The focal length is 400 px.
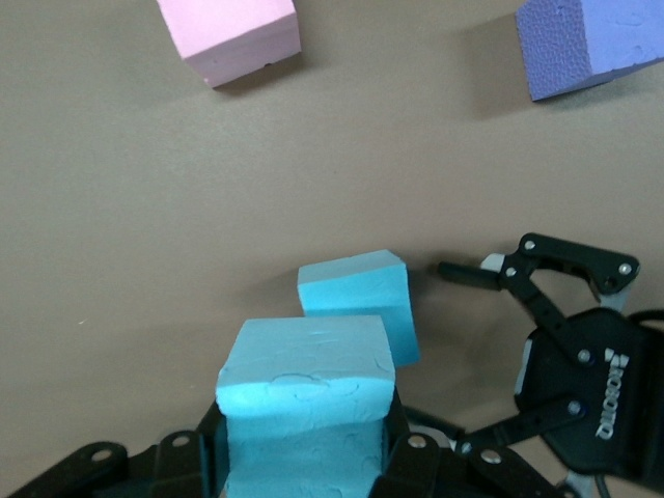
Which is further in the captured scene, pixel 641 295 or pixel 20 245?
pixel 641 295

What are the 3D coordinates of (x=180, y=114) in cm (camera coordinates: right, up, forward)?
(-10.0, 8.9, 25.7)

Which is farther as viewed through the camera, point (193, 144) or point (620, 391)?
point (193, 144)

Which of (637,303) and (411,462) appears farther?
(637,303)

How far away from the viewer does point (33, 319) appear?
0.269m

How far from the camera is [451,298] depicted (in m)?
0.287

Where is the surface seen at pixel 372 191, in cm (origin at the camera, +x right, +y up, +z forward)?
(2.5, 4.2, 27.2)

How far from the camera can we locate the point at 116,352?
0.906 feet

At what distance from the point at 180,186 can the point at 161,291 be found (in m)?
0.072

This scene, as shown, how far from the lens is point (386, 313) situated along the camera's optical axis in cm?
21.6

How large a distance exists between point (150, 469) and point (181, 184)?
194 millimetres

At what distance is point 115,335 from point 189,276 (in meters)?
0.066

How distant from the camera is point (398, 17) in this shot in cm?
25.8

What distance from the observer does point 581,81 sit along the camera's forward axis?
0.742ft

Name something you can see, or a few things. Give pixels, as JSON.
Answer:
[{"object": "resting blue block", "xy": [358, 312]}]

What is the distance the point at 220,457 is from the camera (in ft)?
0.411

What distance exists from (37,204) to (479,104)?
0.299 metres

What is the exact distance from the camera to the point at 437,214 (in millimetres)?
277
